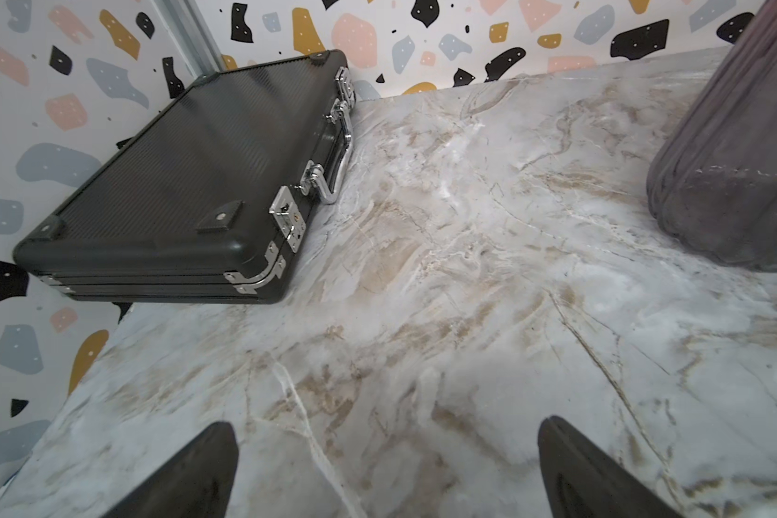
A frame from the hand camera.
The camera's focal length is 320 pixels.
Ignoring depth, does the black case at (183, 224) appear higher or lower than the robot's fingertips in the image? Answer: Higher.
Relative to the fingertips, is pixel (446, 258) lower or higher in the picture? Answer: Higher.
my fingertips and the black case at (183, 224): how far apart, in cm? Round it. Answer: 19 centimetres.
